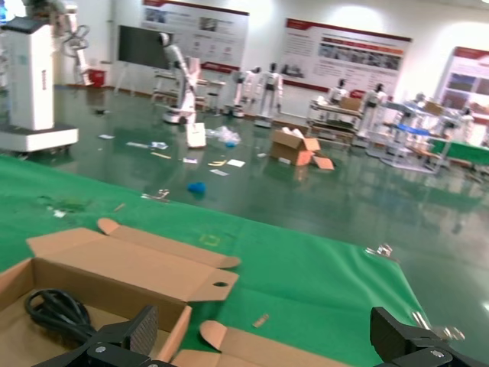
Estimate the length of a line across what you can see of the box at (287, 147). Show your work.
Physical size ≈ 62.0 cm
Endpoints: (272, 144), (312, 153)
Apparent size = √((312 − 272)² + (153 − 144)²) = 41 px
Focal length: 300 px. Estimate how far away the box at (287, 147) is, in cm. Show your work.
Distance from the camera = focal length × physical size / apparent size = 300 × 62.0 / 41 = 453.7 cm
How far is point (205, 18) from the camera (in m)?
7.006
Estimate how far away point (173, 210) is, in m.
0.761
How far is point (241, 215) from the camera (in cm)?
256.5
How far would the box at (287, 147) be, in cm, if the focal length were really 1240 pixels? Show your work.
Distance from the camera = focal length × physical size / apparent size = 1240 × 62.0 / 41 = 1875.1 cm
